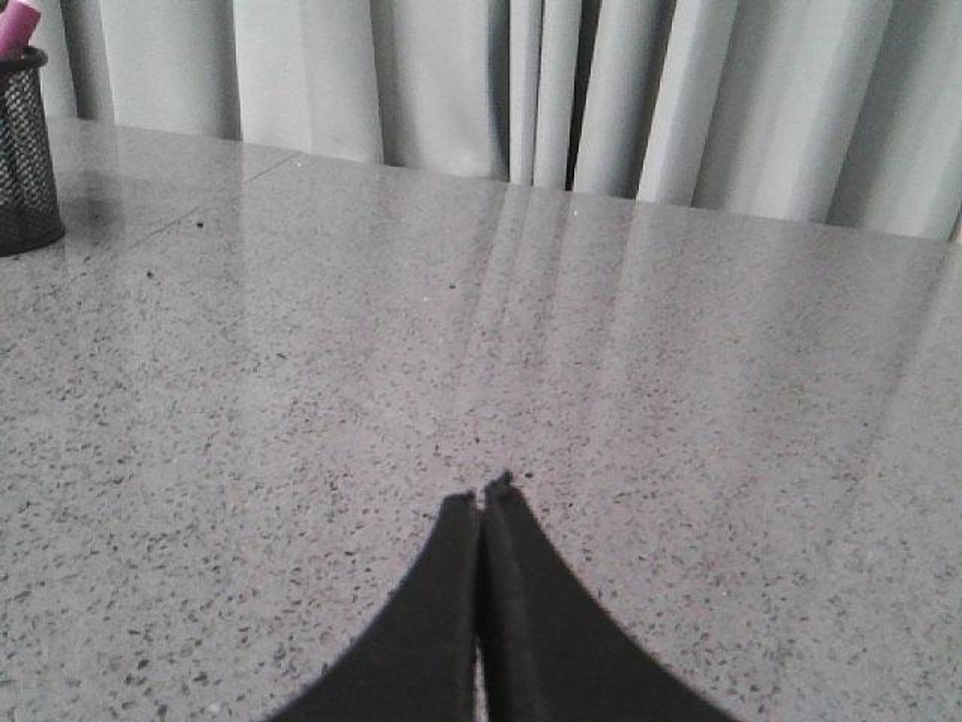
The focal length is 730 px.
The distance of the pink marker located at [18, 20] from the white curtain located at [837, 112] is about 574 mm.
